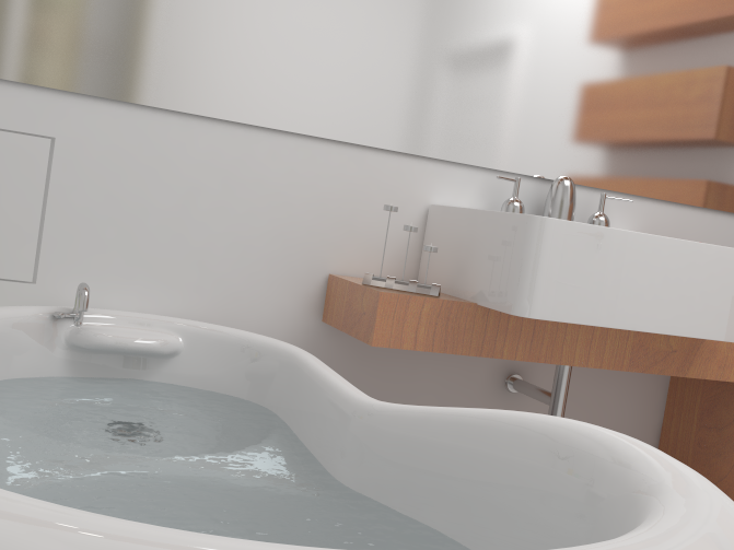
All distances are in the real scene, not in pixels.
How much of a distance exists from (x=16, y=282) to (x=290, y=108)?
76 cm

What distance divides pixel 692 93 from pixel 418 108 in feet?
2.84

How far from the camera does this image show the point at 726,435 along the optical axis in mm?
2629

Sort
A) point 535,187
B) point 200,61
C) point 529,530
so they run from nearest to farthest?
point 529,530 → point 200,61 → point 535,187

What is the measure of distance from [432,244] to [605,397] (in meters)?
0.75

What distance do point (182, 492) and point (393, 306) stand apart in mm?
845

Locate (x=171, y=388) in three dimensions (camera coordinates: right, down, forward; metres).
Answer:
(-0.43, 0.25, 2.13)

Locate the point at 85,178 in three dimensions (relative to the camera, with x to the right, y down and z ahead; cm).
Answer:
(-64, -22, 223)

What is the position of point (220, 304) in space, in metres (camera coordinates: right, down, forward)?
(-0.36, 0.07, 2.37)

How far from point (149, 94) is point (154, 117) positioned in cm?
5

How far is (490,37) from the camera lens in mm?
2538

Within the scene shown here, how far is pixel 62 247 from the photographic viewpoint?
87.7 inches

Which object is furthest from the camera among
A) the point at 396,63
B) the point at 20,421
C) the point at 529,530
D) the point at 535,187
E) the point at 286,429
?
the point at 535,187

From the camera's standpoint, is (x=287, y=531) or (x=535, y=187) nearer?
(x=287, y=531)

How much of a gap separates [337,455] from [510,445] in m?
0.39

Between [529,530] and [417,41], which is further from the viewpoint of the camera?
[417,41]

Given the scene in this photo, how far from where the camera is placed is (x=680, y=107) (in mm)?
2773

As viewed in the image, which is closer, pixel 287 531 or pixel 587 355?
pixel 287 531

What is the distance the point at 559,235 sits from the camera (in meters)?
2.05

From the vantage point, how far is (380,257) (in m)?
2.51

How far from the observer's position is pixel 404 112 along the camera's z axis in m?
2.48

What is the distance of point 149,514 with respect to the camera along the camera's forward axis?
1.28m

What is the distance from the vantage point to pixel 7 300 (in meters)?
2.20
